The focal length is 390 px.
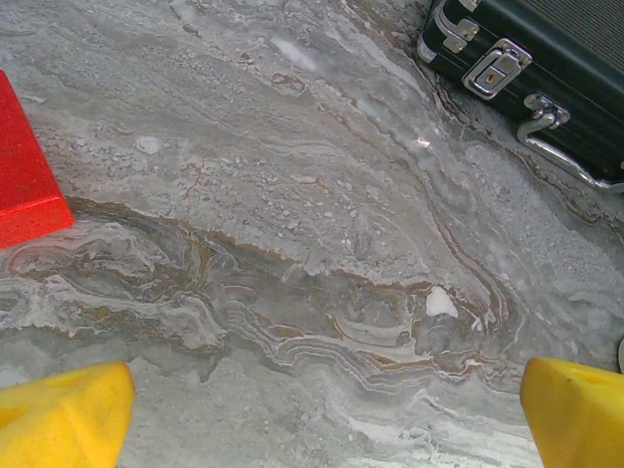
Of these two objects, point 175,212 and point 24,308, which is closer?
point 24,308

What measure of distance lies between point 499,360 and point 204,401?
16.6cm

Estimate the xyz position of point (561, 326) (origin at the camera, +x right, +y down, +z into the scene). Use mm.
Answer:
(164, 60, 250)

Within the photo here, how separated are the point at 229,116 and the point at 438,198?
139 mm

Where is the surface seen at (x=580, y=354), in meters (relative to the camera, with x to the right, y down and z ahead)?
(0.175, 0.079, 0.247)

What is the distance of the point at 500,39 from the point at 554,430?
0.793ft

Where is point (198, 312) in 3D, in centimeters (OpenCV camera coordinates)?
(-5.1, 3.5, 17.7)

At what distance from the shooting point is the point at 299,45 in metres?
0.255

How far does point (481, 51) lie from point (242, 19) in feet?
0.514

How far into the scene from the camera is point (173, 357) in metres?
0.167

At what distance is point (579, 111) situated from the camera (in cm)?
26.7

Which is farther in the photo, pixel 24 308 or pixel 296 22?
pixel 296 22

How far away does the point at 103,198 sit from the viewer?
180 mm

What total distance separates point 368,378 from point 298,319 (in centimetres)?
4.7

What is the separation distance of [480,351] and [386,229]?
0.290ft

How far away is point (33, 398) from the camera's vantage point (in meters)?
0.074

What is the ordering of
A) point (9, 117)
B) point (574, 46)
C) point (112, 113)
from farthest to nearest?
point (574, 46)
point (112, 113)
point (9, 117)

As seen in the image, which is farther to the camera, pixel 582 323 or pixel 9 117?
pixel 582 323

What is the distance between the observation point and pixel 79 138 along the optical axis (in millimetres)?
185

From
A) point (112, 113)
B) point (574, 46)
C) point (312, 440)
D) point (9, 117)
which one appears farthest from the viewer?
point (574, 46)

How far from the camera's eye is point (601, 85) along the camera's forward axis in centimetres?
25.0

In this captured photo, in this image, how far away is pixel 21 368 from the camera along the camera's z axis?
0.486ft

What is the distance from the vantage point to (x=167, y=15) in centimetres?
22.7
